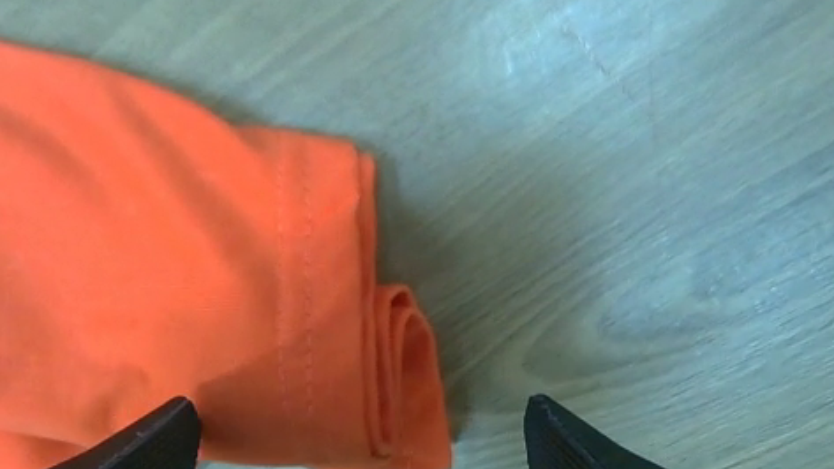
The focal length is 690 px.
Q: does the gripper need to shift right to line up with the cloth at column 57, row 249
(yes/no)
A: No.
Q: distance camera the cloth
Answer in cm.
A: The depth is 16.6 centimeters.
